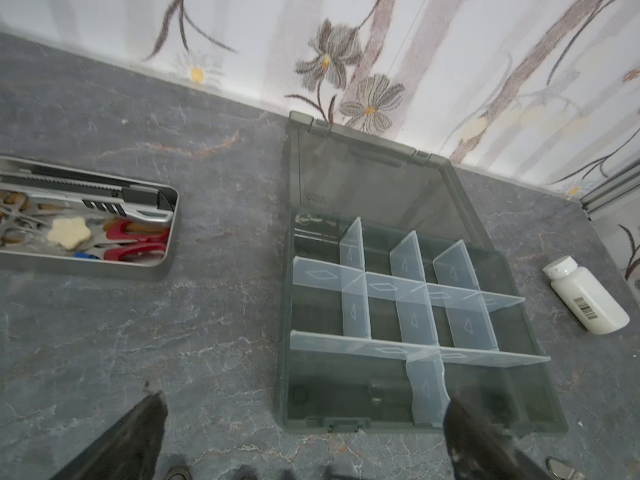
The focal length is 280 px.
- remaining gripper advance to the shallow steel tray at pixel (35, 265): 14.2 centimetres.
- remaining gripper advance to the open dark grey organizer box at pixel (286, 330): 11.9 centimetres.
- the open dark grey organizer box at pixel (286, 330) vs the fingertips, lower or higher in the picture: Higher.
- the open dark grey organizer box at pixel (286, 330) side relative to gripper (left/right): Left.
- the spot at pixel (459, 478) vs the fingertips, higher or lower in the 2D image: Lower.
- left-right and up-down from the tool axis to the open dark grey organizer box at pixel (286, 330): Left 1.1 centimetres / down 7.5 centimetres.
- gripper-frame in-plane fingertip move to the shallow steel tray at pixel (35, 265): Left 22.3 centimetres / down 3.0 centimetres.
